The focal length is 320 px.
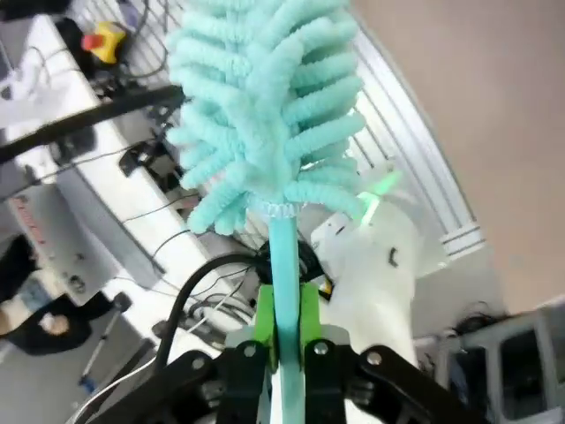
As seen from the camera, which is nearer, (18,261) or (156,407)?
(156,407)

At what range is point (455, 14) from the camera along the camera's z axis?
0.268 meters

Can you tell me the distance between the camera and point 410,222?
0.511 meters

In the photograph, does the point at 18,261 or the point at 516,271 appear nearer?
the point at 516,271

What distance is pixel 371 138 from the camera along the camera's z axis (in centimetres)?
51.5

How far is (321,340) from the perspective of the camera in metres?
0.105

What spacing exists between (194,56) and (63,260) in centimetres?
80.3

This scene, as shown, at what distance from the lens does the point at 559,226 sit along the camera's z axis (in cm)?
31.9

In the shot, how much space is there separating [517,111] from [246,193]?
36.2 centimetres

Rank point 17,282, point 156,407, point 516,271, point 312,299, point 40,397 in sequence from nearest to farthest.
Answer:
1. point 156,407
2. point 312,299
3. point 516,271
4. point 17,282
5. point 40,397

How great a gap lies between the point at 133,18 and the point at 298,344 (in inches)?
29.22

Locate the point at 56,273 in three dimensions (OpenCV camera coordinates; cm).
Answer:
(-54.9, 13.5, 63.0)

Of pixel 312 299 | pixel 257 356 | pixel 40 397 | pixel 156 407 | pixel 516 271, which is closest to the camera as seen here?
pixel 156 407

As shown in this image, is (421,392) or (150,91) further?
(150,91)

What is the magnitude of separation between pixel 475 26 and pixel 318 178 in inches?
13.10

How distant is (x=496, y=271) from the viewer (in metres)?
0.392

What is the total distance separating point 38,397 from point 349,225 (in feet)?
7.238

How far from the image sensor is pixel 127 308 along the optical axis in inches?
37.79

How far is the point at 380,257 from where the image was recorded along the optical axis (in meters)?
0.432

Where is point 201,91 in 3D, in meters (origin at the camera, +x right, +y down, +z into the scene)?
(-0.024, -0.038, 0.089)

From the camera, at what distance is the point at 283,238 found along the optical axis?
0.109 metres

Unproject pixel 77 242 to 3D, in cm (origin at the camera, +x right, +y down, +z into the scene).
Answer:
(-56.4, 6.8, 75.1)

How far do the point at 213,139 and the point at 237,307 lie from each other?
0.682 m
